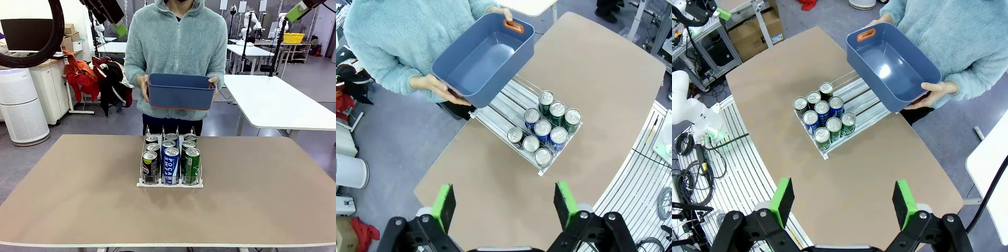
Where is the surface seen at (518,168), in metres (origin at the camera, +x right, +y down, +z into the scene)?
(0.050, 0.151, 0.680)

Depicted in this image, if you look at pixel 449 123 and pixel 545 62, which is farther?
pixel 449 123

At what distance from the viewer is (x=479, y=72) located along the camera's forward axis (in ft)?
1.86

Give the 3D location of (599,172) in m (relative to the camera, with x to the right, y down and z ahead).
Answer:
(0.342, 0.161, 0.606)

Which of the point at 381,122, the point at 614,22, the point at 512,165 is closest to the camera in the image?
the point at 512,165

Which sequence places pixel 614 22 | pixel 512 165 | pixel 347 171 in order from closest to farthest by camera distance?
pixel 512 165
pixel 347 171
pixel 614 22

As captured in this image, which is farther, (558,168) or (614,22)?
(614,22)

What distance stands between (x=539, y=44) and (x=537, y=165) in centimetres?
54.7

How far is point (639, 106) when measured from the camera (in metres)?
0.63

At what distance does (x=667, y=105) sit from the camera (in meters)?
1.34

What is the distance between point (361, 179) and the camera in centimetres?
177.4

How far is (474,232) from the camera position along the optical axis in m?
0.65

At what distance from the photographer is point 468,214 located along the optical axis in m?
0.67

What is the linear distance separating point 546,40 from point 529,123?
1.548ft

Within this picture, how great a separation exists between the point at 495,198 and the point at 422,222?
2.021ft

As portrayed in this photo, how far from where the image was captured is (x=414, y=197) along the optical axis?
5.525 feet

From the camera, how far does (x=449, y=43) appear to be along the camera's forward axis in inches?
22.05

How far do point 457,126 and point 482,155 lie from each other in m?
1.15

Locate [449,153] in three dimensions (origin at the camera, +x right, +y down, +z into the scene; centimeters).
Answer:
(-23.1, 11.2, 76.3)

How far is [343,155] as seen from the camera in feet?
5.28

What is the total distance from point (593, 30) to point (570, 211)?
3.056ft

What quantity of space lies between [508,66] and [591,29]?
60.2 centimetres

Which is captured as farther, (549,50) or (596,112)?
(549,50)
